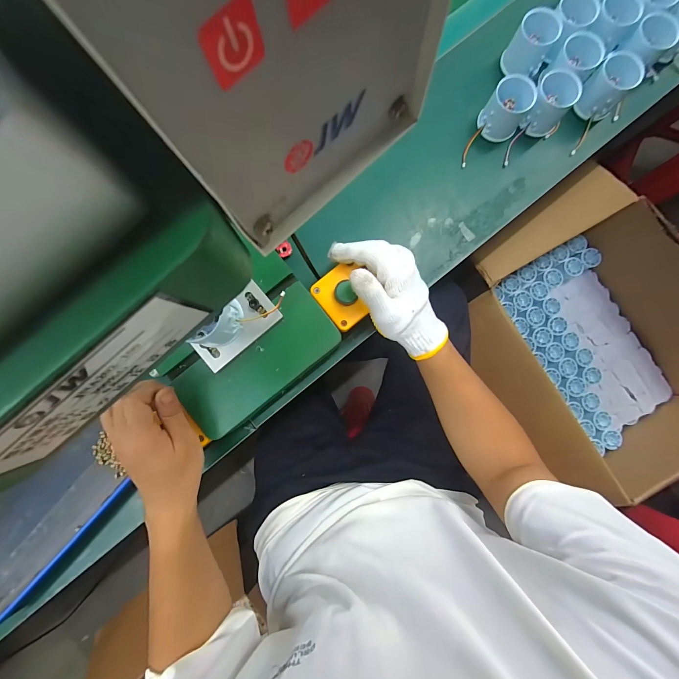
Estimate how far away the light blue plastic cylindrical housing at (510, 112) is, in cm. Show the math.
Edge pixels: (527, 76), (486, 140)
Physical span ~ 10.0 cm
Apparent span = sqrt((527 - 486)**2 + (140 - 76)**2) = 76 px
Focal length ~ 310 px
Distance = focal length * physical span / apparent span = 310 * 10.0 / 76 = 40.8 cm
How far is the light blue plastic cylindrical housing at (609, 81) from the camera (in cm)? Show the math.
Edge pixels: (635, 54), (582, 119)
Physical span ~ 11.3 cm
Apparent span = sqrt((635 - 582)**2 + (119 - 54)**2) = 84 px
Distance = focal length * physical span / apparent span = 310 * 11.3 / 84 = 41.7 cm
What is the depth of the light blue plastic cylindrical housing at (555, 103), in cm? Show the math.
Edge pixels: (567, 69), (538, 138)
Physical span ~ 9.8 cm
Apparent span = sqrt((567 - 538)**2 + (138 - 69)**2) = 75 px
Distance = focal length * physical span / apparent span = 310 * 9.8 / 75 = 40.5 cm
